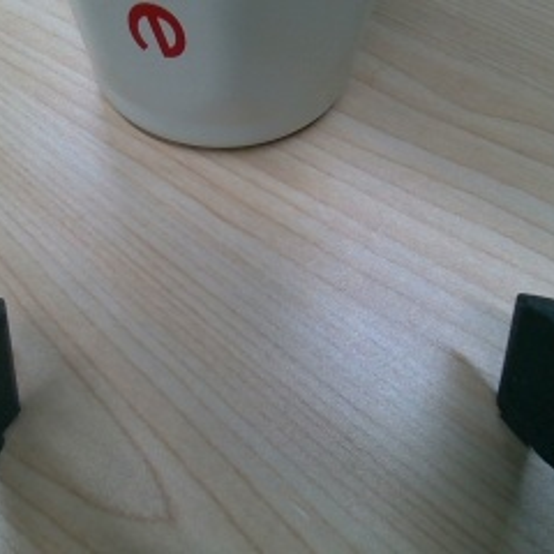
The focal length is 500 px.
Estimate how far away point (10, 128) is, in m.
0.123
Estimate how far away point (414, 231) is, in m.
0.110
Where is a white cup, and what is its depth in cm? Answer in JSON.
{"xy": [222, 72], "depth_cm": 9.8}
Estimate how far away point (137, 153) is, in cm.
12.0
